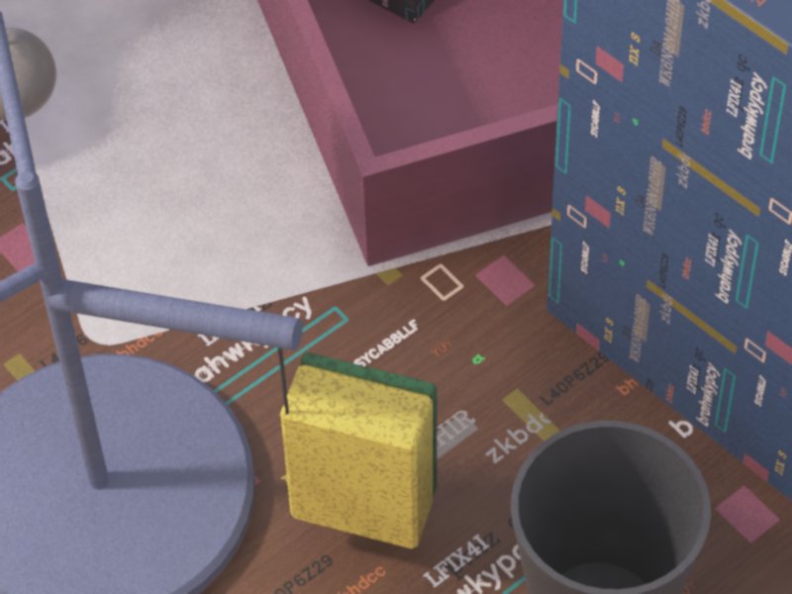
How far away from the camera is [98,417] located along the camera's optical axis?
118.8cm

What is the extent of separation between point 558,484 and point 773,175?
0.177 meters

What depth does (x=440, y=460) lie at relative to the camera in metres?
1.187

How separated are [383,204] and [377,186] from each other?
0.016 metres

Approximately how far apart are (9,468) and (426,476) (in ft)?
0.670

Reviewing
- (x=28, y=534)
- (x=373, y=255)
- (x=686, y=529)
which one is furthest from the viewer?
(x=373, y=255)

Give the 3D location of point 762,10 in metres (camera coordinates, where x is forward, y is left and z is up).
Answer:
(0.950, -0.138, 0.108)

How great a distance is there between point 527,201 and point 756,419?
17.7 centimetres

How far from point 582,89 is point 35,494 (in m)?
0.318

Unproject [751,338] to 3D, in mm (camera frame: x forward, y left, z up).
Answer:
(1101, -155, -18)

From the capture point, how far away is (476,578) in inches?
45.37

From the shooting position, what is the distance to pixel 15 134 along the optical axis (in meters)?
1.020

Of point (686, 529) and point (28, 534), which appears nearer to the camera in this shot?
point (686, 529)

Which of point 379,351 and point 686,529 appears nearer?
point 686,529

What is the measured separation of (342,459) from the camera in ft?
3.549

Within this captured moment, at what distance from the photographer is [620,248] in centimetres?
113.7

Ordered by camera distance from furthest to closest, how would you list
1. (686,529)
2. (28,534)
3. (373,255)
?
1. (373,255)
2. (28,534)
3. (686,529)

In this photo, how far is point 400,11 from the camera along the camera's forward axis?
4.357 feet

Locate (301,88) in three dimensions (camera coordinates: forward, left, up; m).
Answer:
(1.287, 0.048, 0.106)

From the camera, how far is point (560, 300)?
1.213 metres

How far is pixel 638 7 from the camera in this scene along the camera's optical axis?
100.0 centimetres

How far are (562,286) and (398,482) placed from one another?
0.543ft
